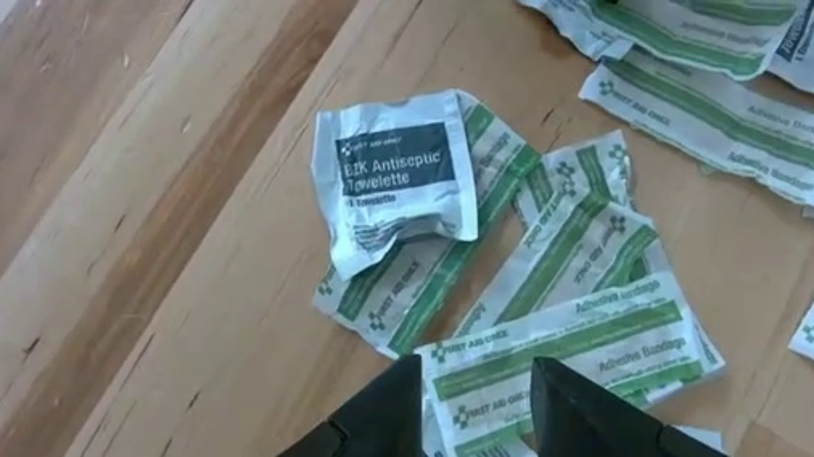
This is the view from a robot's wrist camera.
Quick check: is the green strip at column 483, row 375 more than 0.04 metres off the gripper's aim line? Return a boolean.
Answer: false
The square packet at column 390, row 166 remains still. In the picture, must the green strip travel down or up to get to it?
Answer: up
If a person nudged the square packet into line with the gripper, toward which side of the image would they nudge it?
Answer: right
